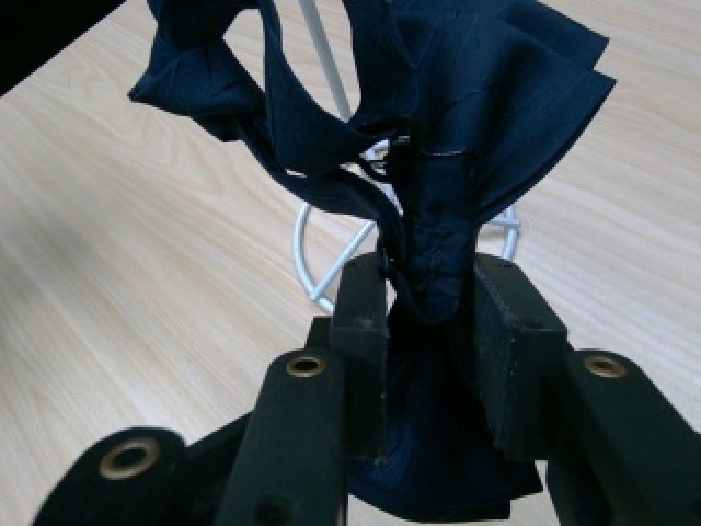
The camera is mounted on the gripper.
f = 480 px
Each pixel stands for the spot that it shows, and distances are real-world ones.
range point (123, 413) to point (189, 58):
9.9 inches.
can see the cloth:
Yes.
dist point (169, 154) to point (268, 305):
6.6 inches.
